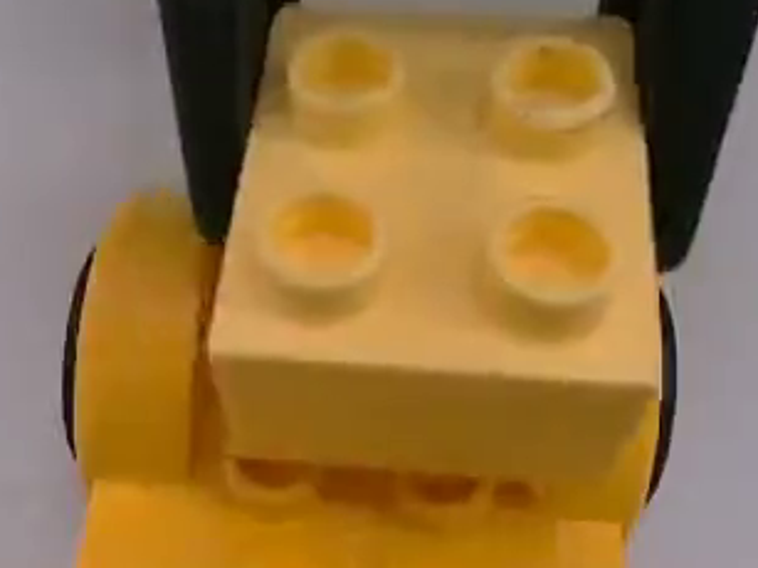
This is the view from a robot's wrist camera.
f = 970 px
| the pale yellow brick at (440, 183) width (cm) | 3 |
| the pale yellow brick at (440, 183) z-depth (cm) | 8 |
